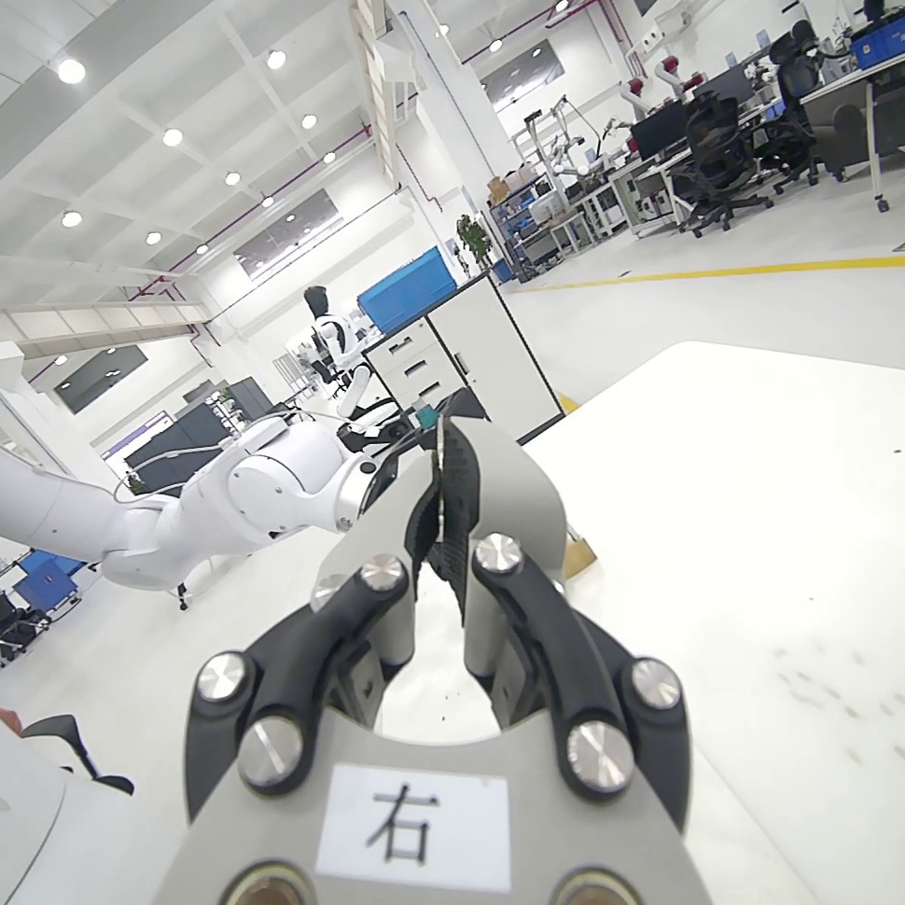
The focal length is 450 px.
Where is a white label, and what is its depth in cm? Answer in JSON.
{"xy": [392, 826], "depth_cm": 5.2}
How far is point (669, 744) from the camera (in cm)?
6.2
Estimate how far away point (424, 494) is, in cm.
11.2
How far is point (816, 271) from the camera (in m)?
2.18
